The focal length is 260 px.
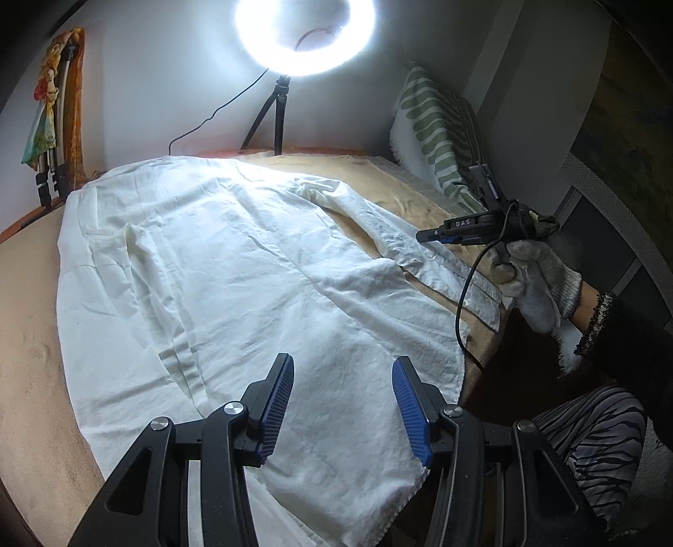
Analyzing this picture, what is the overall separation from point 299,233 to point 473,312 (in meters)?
0.25

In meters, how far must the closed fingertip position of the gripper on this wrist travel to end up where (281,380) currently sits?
0.04

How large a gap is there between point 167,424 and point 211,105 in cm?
58.8

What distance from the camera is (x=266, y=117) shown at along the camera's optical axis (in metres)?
0.49

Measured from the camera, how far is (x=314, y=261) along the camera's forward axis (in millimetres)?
282

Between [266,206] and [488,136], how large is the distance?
5.013 ft

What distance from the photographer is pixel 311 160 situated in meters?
0.53

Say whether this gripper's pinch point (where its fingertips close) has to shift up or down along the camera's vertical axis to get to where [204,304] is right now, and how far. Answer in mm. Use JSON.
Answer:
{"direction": "up", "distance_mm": 24}

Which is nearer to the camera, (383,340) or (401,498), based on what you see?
(401,498)

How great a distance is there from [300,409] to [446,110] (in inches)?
39.80

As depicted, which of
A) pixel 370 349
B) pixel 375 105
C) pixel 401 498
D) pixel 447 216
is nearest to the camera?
pixel 401 498

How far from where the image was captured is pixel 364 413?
0.18m

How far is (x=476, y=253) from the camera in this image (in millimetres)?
447

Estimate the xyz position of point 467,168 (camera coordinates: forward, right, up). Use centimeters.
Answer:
(79.2, 47.2, 45.5)

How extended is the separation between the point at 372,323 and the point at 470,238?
24.1cm

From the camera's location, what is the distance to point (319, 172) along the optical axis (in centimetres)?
49.1

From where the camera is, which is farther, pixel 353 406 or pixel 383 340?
pixel 383 340

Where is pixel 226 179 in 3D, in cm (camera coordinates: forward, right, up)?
(35.5, -18.1, 17.9)

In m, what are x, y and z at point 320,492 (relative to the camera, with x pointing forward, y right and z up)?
(0.126, -0.012, -0.126)

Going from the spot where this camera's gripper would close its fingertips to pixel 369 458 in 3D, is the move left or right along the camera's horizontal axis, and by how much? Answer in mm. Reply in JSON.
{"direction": "right", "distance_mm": 21}

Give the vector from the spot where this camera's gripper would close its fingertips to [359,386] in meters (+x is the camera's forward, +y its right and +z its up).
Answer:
(0.061, 0.015, -0.039)

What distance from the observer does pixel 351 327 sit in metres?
0.23

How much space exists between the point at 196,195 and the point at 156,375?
0.27 m

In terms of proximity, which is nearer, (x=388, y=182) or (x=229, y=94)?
(x=229, y=94)

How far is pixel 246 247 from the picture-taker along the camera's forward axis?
265 millimetres

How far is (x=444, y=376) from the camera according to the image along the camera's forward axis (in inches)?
8.96

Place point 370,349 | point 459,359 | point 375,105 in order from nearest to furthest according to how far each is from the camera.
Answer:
point 370,349 → point 459,359 → point 375,105
